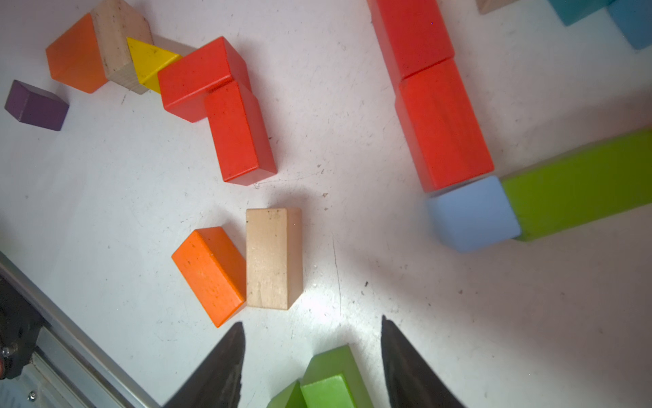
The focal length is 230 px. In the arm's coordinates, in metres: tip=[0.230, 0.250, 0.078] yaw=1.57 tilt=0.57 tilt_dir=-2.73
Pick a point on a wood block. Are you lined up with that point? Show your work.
Wood block: at (275, 255)
Going straight down, the gripper lands at: (342, 286)
Offset right in the picture ≈ -0.038 m
Offset up in the picture ≈ 0.022 m
Picture right, in the arm's axes = (cos(yaw), sin(yaw)) = (cos(1.57), sin(1.57)) = (0.001, 1.000)
Picture up, in the arm's axes = (-sin(yaw), cos(yaw)) = (-1.000, 0.001)
Move = offset right × picture right + offset up × picture up = -0.038 × (0.001, 1.000) + 0.022 × (-1.000, 0.001) = (-0.022, -0.038) m
Target = tip + move = (0.230, 0.250) + (-0.022, -0.038) = (0.208, 0.212) m
Length of the move = √((-0.022)² + (-0.038)²) = 0.044 m
Lined up (within 0.02 m)? 0.044 ≥ 0.02, so no
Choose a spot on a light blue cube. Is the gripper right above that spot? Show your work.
Light blue cube: at (472, 213)
Going straight down, the gripper lands at: (342, 286)
Offset right in the picture ≈ 0.071 m
Offset up in the picture ≈ 0.048 m
Picture right, in the arm's axes = (cos(yaw), sin(yaw)) = (cos(1.57), sin(1.57)) = (0.001, 1.000)
Picture up, in the arm's axes = (-sin(yaw), cos(yaw)) = (-1.000, 0.001)
Move = offset right × picture right + offset up × picture up = 0.071 × (0.001, 1.000) + 0.048 × (-1.000, 0.001) = (-0.048, 0.071) m
Target = tip + move = (0.230, 0.250) + (-0.048, 0.071) = (0.182, 0.321) m
Length of the move = √((-0.048)² + 0.071²) = 0.086 m
Lined up (within 0.02 m)? 0.086 ≥ 0.02, so no
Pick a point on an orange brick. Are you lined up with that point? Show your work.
Orange brick: at (73, 53)
Going straight down, the gripper lands at: (342, 286)
Offset right in the picture ≈ -0.226 m
Offset up in the picture ≈ 0.174 m
Picture right, in the arm's axes = (cos(yaw), sin(yaw)) = (cos(1.57), sin(1.57)) = (0.001, 1.000)
Picture up, in the arm's axes = (-sin(yaw), cos(yaw)) = (-1.000, 0.001)
Move = offset right × picture right + offset up × picture up = -0.226 × (0.001, 1.000) + 0.174 × (-1.000, 0.001) = (-0.174, -0.226) m
Target = tip + move = (0.230, 0.250) + (-0.174, -0.226) = (0.056, 0.024) m
Length of the move = √((-0.174)² + (-0.226)²) = 0.285 m
Lined up (within 0.02 m)? 0.285 ≥ 0.02, so no
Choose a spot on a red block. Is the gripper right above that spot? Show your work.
Red block: at (449, 150)
Going straight down, the gripper lands at: (342, 286)
Offset right in the picture ≈ 0.061 m
Offset up in the picture ≈ 0.078 m
Picture right, in the arm's axes = (cos(yaw), sin(yaw)) = (cos(1.57), sin(1.57)) = (0.001, 1.000)
Picture up, in the arm's axes = (-sin(yaw), cos(yaw)) = (-1.000, 0.001)
Move = offset right × picture right + offset up × picture up = 0.061 × (0.001, 1.000) + 0.078 × (-1.000, 0.001) = (-0.078, 0.061) m
Target = tip + move = (0.230, 0.250) + (-0.078, 0.061) = (0.152, 0.311) m
Length of the move = √((-0.078)² + 0.061²) = 0.099 m
Lined up (within 0.02 m)? 0.099 ≥ 0.02, so no
